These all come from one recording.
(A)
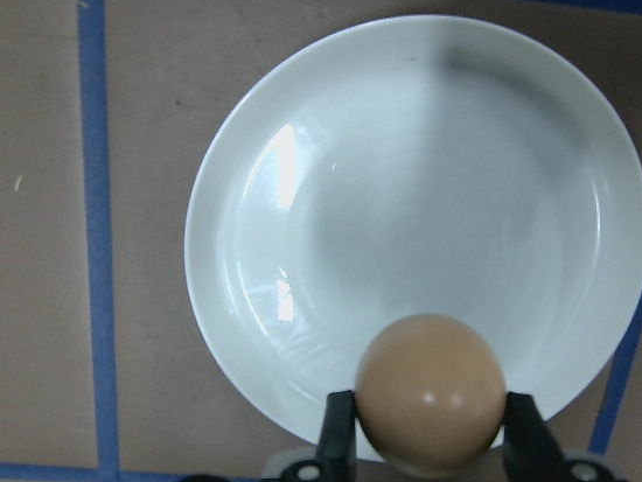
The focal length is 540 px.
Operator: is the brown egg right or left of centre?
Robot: right
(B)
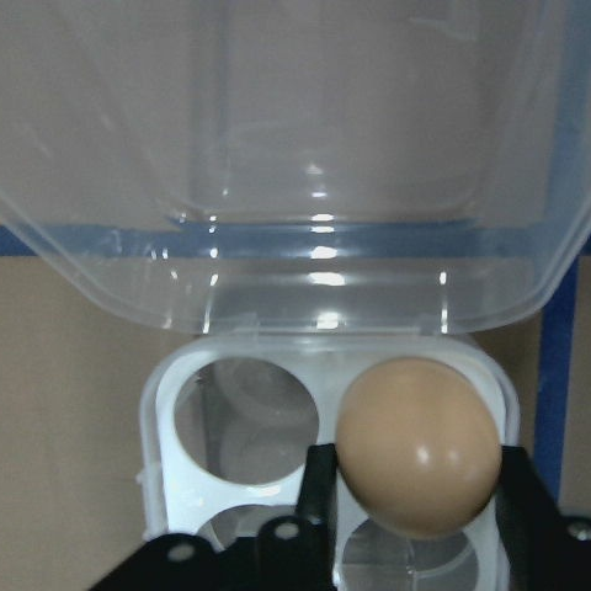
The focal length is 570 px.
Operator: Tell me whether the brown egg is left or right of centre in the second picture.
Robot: right
